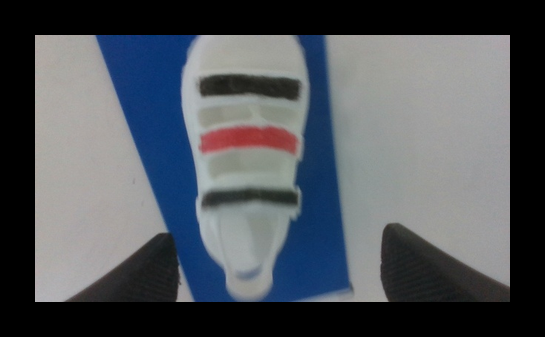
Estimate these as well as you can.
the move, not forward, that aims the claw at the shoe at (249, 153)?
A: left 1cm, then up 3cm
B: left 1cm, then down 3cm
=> A
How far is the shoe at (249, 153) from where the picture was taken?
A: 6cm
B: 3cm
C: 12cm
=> C
